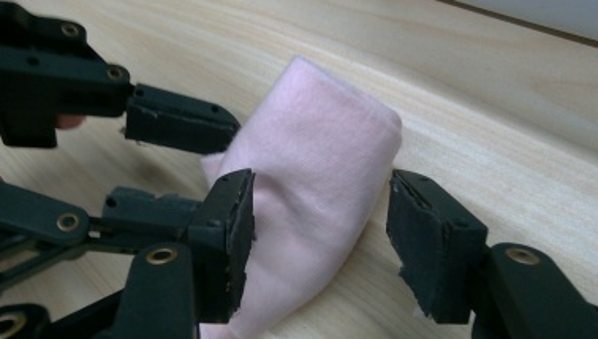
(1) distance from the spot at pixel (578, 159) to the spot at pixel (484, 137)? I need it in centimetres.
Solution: Straight line: 2.9 cm.
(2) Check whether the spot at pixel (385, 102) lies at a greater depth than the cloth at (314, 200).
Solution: yes
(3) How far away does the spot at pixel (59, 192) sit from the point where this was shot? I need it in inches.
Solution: Close to 6.8 in.
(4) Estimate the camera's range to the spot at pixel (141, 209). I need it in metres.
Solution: The depth is 0.099 m.
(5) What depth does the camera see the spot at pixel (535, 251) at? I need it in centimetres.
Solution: Looks like 6.5 cm.
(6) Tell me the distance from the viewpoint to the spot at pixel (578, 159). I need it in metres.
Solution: The camera is 0.117 m from the spot at pixel (578, 159).
